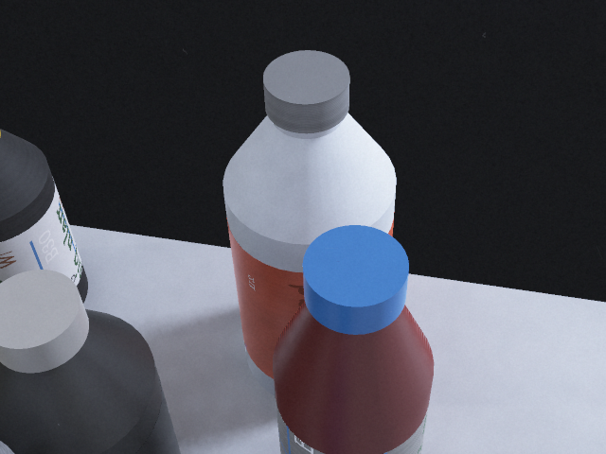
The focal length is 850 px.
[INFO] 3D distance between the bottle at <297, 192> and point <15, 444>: 5 inches
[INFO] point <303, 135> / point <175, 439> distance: 5 inches
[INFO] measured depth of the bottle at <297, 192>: 12 inches
